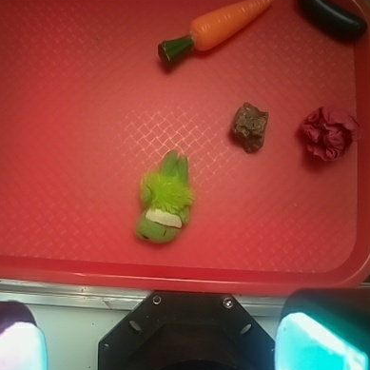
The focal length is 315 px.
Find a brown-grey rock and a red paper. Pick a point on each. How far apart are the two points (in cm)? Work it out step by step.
Brown-grey rock: pixel (249, 126), depth ≈ 26.7 cm
Red paper: pixel (328, 132), depth ≈ 25.6 cm
Gap across the image ≈ 6.4 cm
Depth gap = 26.7 - 25.6 = 1.1 cm
Total distance = √(gap across the image² + depth gap²) = √(6.4² + 1.1²) = 6.5 cm
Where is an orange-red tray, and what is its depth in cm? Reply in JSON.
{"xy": [53, 85], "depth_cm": 28.8}
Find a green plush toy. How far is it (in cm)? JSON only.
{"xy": [164, 200], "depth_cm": 25.2}
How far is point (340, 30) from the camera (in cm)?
28.5
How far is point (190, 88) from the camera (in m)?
0.289
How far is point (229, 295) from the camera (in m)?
0.264
